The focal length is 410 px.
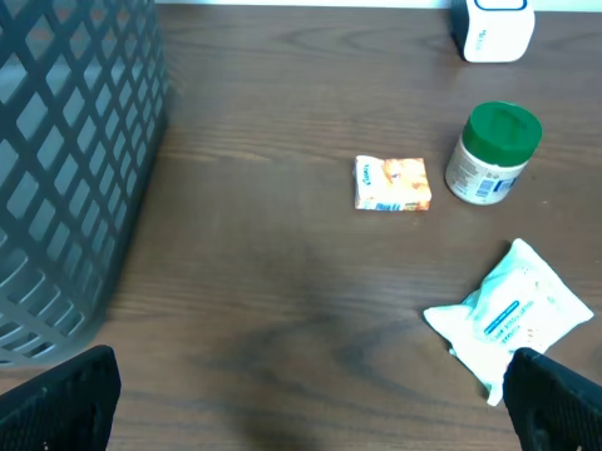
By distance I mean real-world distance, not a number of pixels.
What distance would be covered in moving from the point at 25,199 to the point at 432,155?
15.22 inches

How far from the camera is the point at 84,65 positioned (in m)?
0.264

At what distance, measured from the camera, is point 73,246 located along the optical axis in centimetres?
27.1

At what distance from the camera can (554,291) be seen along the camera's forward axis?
333mm

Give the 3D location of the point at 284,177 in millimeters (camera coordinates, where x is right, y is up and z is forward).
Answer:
(-18, 52, 438)

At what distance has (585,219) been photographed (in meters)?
0.408

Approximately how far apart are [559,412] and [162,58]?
45.7 cm

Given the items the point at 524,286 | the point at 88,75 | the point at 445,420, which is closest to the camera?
the point at 88,75

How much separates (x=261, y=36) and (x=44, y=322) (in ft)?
1.599

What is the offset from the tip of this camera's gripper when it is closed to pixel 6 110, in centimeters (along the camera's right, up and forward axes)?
(-14.2, 8.9, 10.1)

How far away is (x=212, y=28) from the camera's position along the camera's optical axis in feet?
2.000

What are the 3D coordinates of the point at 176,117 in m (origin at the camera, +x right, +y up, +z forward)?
(-0.150, 0.130, 0.492)

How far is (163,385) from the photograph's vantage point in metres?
0.316

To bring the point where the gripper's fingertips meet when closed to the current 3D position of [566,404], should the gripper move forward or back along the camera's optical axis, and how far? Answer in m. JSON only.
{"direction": "back", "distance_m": 0.023}

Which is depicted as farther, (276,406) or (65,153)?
(276,406)

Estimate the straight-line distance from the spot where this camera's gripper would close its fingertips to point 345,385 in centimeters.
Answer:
24.2

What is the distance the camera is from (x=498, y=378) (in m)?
0.311

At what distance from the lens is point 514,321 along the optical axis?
32.3 centimetres

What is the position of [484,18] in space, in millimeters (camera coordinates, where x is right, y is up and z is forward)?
(235, 266, 512)

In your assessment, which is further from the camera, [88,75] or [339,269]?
[339,269]

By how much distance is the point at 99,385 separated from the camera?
9.3cm

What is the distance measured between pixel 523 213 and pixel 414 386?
0.219 m

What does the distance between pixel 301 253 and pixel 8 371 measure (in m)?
0.255

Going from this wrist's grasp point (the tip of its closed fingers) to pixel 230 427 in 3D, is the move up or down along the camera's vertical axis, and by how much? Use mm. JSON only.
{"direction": "down", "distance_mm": 115}

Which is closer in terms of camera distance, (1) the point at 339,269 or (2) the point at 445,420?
(2) the point at 445,420

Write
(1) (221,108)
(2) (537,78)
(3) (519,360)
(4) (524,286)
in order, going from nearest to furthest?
(3) (519,360)
(4) (524,286)
(1) (221,108)
(2) (537,78)

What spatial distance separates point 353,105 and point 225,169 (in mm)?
183
